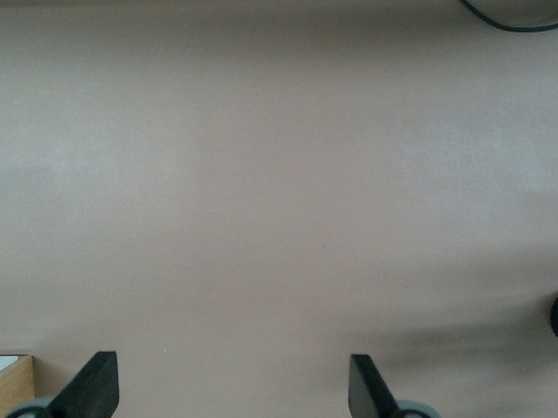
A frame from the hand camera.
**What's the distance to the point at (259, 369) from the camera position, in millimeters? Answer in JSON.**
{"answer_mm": 562}

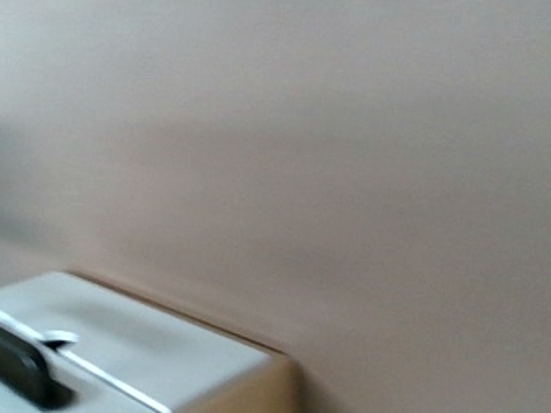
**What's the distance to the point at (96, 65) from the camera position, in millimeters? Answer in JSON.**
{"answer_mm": 566}

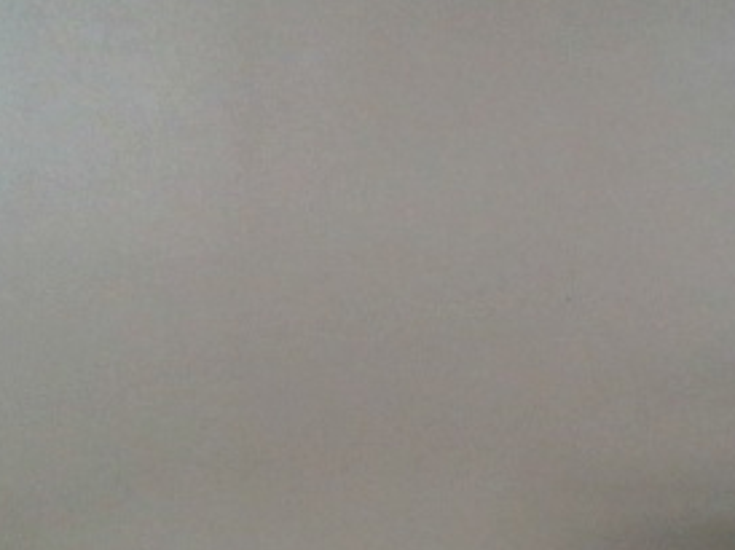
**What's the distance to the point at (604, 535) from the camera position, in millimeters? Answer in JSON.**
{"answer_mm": 566}

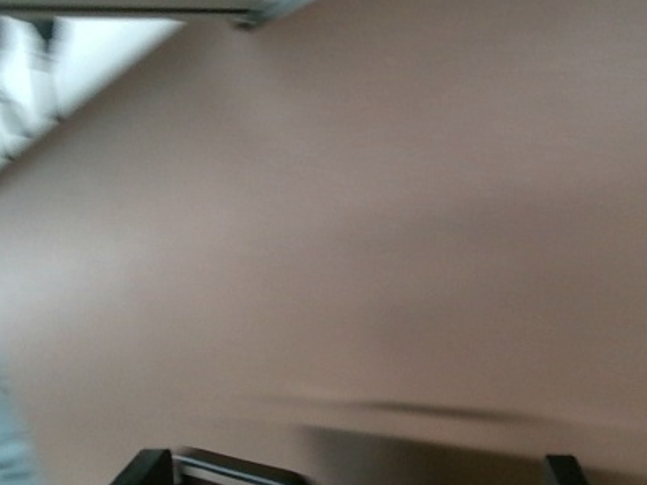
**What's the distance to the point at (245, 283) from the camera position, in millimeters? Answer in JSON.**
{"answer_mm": 609}

